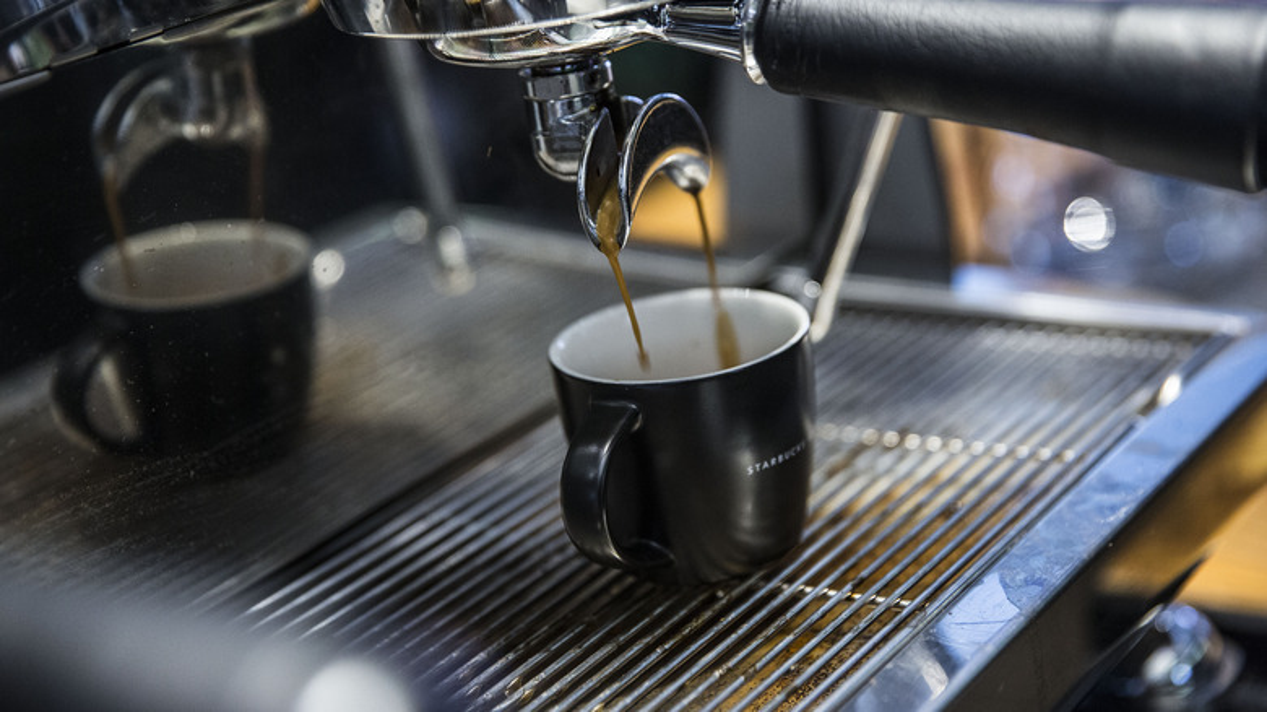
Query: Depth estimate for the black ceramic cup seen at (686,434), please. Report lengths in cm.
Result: 50.9
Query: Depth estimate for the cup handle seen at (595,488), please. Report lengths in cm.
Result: 49.5
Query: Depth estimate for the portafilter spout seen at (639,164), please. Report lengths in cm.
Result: 50.3
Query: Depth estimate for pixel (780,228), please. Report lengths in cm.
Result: 75.1
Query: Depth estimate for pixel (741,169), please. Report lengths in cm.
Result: 75.2
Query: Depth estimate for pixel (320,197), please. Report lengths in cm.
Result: 59.0
